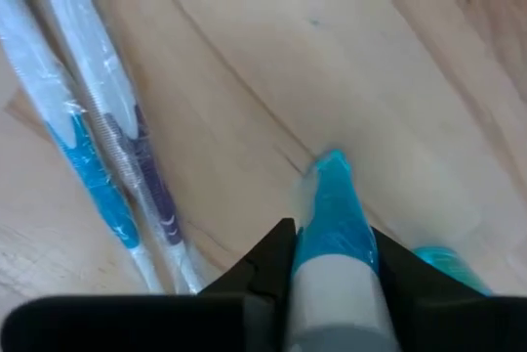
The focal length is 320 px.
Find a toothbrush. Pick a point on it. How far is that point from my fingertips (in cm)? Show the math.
Where the fingertips would meet: at (322, 230), depth ≈ 10.9 cm
Toothbrush: at (119, 126), depth ≈ 12.2 cm
Forward = object depth - fingertip depth = 12.2 - 10.9 = 1.3 cm
Right of the fingertips ≈ -7.7 cm
Down from the fingertips ≈ -3.8 cm
Distance = √(forward² + right² + down²) = √(1.3² + (-7.7)² + (-3.8)²) = 8.7 cm
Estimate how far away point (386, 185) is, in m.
0.142
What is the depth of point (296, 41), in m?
0.120
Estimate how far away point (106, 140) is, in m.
0.124
